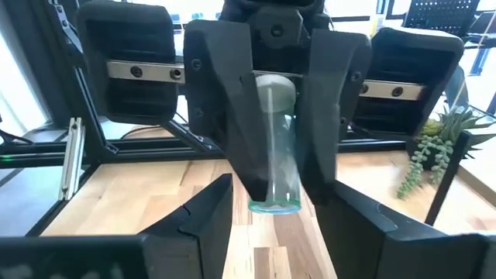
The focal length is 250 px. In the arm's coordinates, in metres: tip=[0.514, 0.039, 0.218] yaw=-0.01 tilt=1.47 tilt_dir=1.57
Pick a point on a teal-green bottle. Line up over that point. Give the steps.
Teal-green bottle: pixel (277, 147)
Going straight down, the gripper lands at: (277, 182)
Gap right in the image ≈ 0.000 m
Gap up in the image ≈ 0.002 m
Image right, in the arm's axes = (cos(yaw), sin(yaw)) = (cos(-0.01), sin(-0.01)) = (1.000, -0.010)
Image up, in the arm's axes = (-sin(yaw), cos(yaw)) = (0.010, 1.000)
Move = gap right × image right + gap up × image up = 0.000 × (1.000, -0.010) + 0.002 × (0.010, 1.000) = (0.000, 0.002) m
Goal = tip + move = (0.514, 0.039) + (0.000, 0.002) = (0.514, 0.041) m
Length of the move = √(0.000² + 0.002²) = 0.002 m
Lined up already (within 0.02 m)? 0.002 < 0.02, so yes
